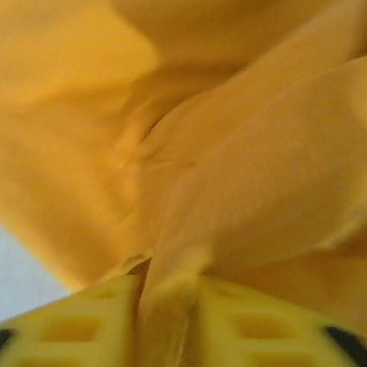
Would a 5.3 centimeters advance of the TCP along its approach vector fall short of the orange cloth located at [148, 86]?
Yes
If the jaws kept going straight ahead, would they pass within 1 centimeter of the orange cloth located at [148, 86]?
No
